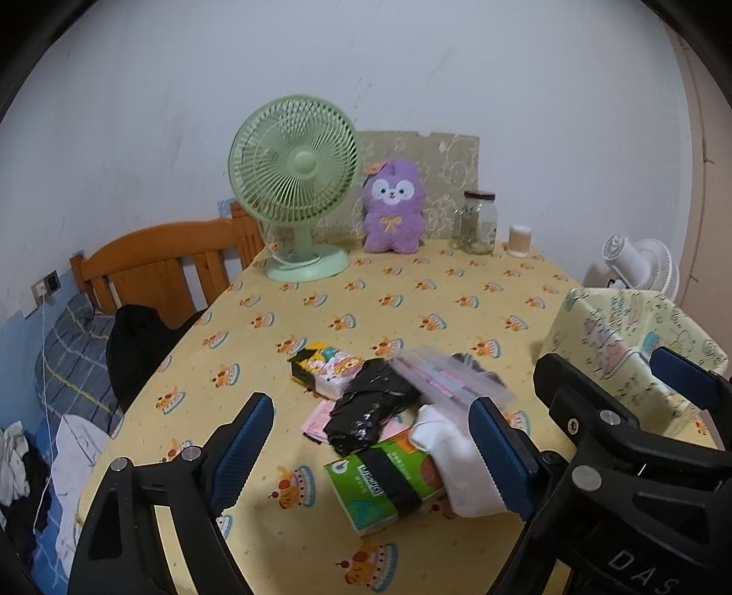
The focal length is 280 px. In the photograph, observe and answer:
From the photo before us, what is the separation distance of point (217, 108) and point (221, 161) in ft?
0.52

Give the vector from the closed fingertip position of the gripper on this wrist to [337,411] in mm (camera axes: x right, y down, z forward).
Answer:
(-24, 35, 77)

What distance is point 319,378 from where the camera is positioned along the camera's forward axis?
0.821 ft

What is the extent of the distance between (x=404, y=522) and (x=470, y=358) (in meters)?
0.14

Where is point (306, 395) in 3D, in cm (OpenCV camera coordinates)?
(-6.2, 7.4, 26.8)

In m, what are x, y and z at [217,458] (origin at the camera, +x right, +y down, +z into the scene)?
(-0.045, 0.041, 0.068)

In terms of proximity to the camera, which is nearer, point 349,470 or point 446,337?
point 349,470

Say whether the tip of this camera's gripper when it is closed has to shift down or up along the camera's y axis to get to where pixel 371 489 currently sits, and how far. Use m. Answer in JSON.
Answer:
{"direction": "down", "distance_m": 0.072}

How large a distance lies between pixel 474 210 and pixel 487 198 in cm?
4.2

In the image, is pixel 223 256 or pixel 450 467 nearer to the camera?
pixel 450 467

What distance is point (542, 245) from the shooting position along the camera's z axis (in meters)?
0.69

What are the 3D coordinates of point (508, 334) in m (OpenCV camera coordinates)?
(0.183, 0.019, 0.337)

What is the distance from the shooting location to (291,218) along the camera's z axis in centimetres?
42.5

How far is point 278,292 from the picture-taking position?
18.44 inches

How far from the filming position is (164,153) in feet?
1.79

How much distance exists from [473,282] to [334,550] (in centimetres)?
44.6

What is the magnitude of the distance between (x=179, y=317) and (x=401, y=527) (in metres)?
0.95

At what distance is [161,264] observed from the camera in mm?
702

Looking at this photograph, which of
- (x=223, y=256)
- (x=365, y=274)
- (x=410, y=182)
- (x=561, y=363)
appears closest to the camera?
(x=561, y=363)

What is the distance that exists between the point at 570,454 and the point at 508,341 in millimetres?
171

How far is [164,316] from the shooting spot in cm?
79.6

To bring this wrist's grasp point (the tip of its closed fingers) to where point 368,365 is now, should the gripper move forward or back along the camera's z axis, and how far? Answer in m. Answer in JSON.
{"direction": "forward", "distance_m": 0.113}

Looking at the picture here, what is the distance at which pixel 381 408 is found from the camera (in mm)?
202

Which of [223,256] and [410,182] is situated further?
[223,256]

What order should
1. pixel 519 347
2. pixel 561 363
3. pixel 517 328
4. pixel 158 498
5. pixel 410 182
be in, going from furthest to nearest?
1. pixel 410 182
2. pixel 517 328
3. pixel 519 347
4. pixel 561 363
5. pixel 158 498

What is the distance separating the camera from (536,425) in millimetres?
214

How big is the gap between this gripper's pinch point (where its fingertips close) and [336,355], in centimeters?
15.1
